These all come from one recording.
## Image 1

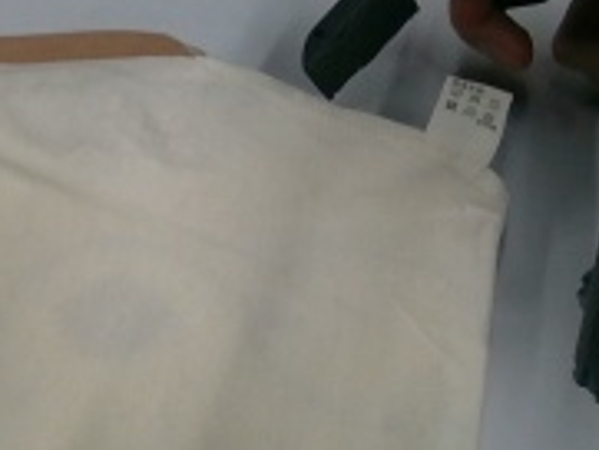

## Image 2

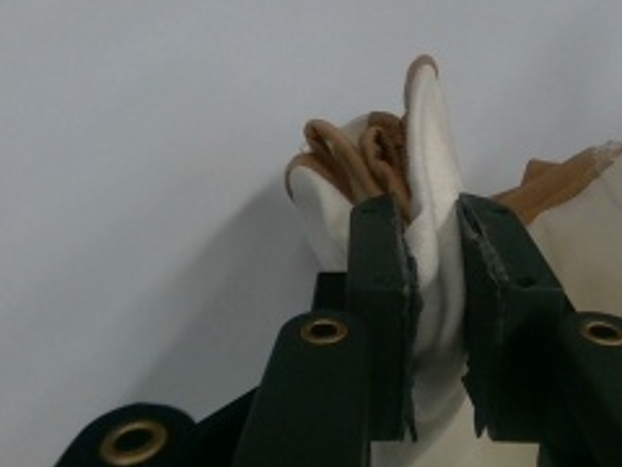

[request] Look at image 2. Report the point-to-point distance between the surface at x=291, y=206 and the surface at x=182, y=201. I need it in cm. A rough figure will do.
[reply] 4 centimetres
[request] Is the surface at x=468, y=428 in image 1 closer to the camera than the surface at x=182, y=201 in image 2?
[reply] yes
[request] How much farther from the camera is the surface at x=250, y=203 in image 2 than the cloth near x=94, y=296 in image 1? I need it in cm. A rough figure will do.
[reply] 4 centimetres
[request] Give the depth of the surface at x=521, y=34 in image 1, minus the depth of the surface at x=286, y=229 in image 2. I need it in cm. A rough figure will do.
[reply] 3 centimetres
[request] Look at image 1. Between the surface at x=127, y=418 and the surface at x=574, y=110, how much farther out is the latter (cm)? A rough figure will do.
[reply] 13 centimetres
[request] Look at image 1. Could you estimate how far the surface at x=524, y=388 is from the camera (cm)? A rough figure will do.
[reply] 20 centimetres
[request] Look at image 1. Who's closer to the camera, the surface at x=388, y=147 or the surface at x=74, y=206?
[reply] the surface at x=74, y=206
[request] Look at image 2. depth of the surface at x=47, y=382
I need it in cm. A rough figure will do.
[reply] 17 centimetres
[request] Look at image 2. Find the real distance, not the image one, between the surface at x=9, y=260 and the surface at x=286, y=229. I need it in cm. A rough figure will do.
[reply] 9 centimetres
